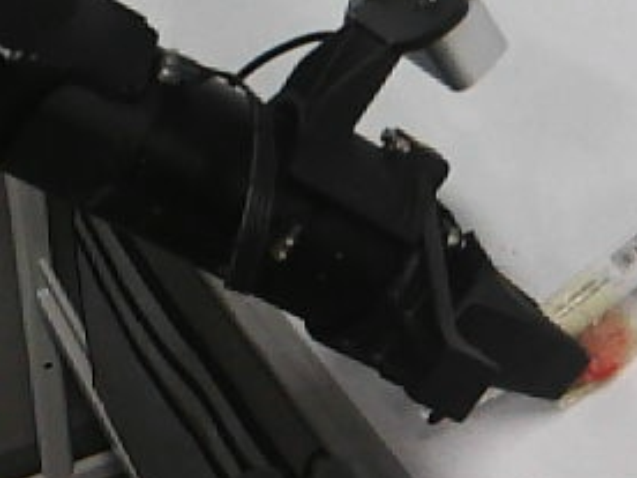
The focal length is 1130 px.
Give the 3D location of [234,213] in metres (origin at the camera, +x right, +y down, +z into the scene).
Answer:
(-0.025, -0.007, 0.332)

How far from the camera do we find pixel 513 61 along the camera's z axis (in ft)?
1.574

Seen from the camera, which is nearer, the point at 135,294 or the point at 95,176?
the point at 95,176

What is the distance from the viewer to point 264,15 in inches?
23.35

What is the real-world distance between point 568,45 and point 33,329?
0.852m

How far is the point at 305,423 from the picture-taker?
0.467 m

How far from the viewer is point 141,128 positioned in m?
0.320

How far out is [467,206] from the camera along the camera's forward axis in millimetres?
467

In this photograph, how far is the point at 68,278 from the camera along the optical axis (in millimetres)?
1049

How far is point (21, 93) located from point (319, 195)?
0.089 meters

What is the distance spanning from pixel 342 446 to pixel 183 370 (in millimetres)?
301

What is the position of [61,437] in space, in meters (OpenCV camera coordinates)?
(-0.303, 0.233, 1.325)

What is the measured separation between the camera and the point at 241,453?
2.226 feet

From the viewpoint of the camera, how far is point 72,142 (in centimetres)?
31.5

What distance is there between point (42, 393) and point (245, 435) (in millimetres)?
662

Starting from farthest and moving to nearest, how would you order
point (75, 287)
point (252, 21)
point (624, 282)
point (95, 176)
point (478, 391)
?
point (75, 287), point (252, 21), point (624, 282), point (478, 391), point (95, 176)

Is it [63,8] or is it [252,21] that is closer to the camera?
[63,8]

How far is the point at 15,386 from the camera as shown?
1265 mm

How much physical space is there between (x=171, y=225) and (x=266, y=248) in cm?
2.9

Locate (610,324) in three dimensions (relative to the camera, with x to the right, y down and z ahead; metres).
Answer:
(0.102, 0.030, 0.397)

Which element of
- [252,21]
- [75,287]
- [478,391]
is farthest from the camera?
[75,287]

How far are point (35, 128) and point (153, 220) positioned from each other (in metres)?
0.044

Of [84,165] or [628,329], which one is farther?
[628,329]
